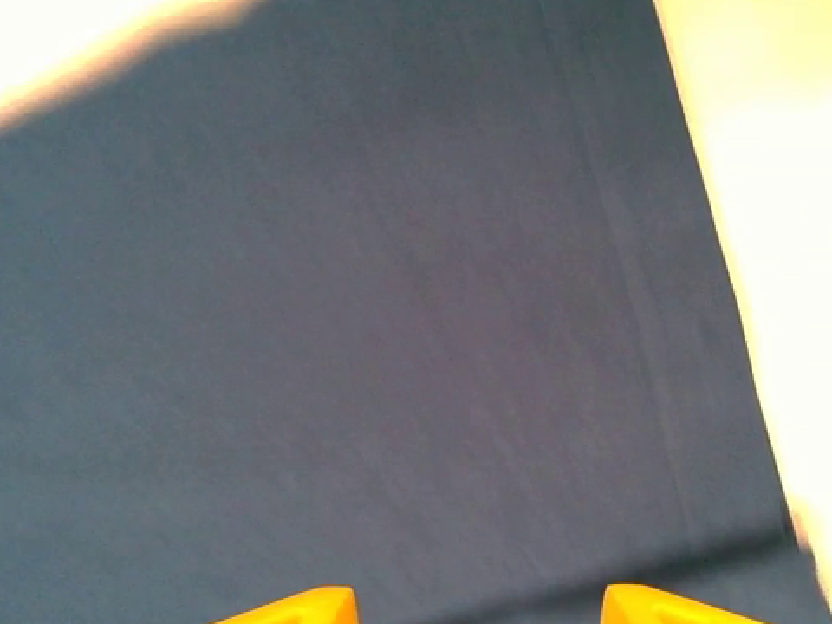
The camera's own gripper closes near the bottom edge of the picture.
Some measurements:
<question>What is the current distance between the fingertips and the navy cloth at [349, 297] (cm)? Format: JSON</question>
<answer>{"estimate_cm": 11.4}</answer>
